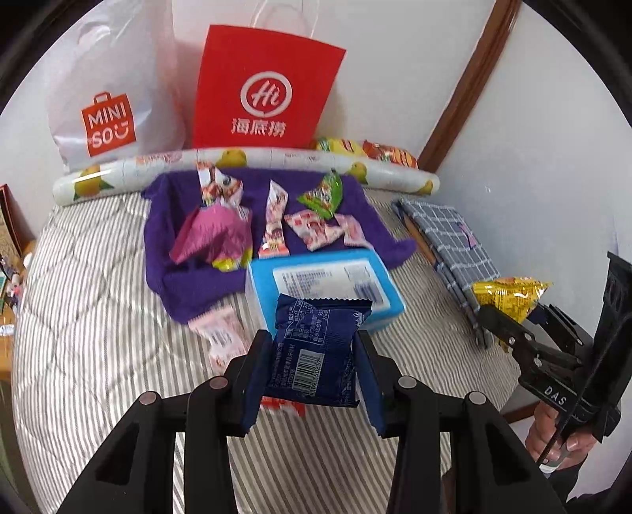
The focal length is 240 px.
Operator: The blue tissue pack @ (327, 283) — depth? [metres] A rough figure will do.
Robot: around 0.24 m
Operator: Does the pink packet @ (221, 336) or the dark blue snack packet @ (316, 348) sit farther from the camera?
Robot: the pink packet
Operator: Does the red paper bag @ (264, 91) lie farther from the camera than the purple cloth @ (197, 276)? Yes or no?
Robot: yes
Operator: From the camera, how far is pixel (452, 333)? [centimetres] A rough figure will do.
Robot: around 33 cm
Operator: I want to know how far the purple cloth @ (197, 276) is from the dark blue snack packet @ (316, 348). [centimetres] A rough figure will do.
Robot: around 16 cm
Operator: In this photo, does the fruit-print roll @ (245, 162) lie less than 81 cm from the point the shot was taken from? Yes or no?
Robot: yes
